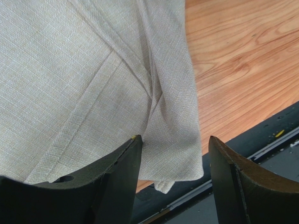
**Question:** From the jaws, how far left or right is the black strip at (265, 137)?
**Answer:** 99 mm right.

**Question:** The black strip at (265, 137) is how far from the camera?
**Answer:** Roughly 226 mm.

